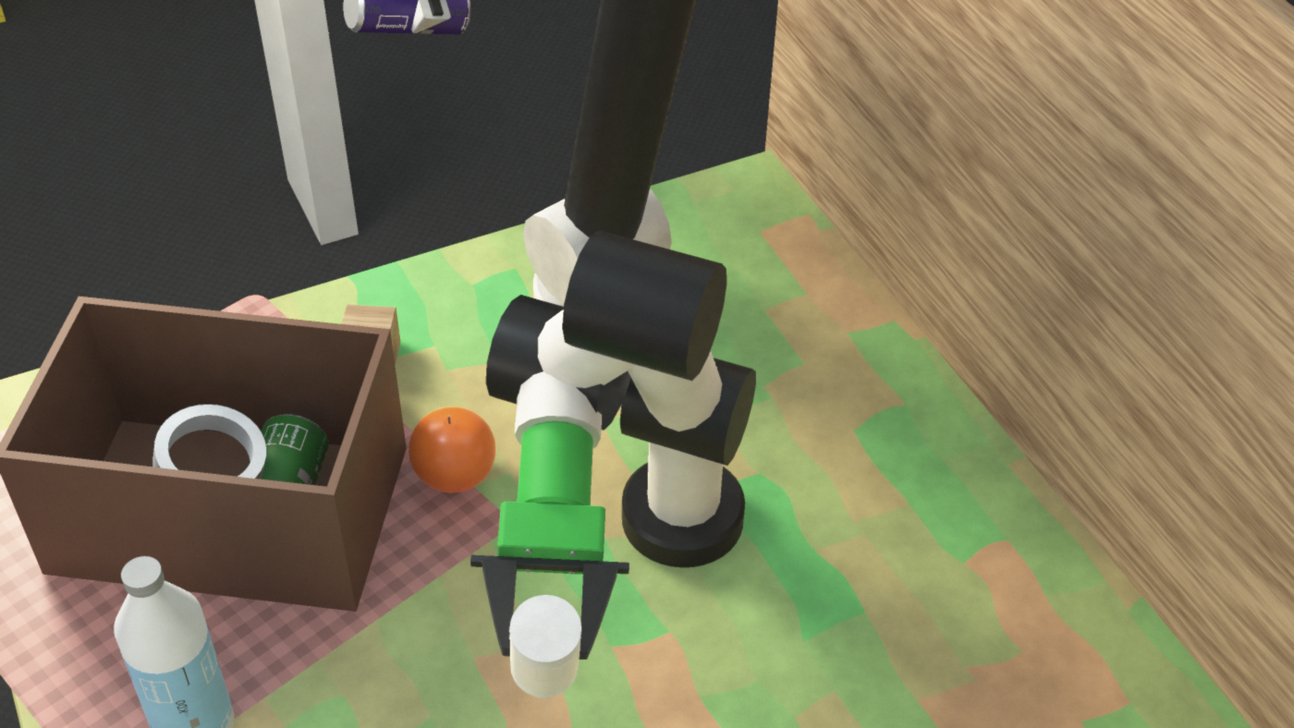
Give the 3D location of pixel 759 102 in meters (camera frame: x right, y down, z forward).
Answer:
(0.243, -0.567, 3.526)

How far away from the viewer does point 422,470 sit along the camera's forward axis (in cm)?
155.7

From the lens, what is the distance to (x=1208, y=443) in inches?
53.63

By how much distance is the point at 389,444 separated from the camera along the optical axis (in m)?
1.560

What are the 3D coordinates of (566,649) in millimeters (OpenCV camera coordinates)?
(-58, 203, 1162)

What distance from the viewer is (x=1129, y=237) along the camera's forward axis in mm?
1375

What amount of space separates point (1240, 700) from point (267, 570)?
87.3 centimetres

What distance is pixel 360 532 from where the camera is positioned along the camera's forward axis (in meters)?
1.480

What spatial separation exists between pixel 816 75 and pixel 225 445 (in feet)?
2.461

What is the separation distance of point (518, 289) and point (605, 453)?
0.842 ft

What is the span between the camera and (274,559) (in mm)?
1455

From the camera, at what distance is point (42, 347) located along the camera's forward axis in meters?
2.982

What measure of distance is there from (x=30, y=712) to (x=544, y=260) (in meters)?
0.661

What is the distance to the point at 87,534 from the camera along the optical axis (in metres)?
1.465

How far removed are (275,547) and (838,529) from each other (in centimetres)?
53.1

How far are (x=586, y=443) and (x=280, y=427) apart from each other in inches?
16.04

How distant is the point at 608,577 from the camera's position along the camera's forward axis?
123.9 centimetres

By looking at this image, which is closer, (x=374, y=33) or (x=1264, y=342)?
(x=1264, y=342)

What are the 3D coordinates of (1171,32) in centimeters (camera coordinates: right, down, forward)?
(40.2, -25.4, 124.7)

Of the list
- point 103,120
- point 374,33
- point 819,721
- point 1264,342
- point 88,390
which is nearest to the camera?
point 1264,342

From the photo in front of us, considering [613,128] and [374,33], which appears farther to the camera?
[374,33]

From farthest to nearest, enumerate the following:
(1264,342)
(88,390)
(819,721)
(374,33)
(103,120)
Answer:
1. (374,33)
2. (103,120)
3. (88,390)
4. (819,721)
5. (1264,342)

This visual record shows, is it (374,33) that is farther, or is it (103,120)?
(374,33)
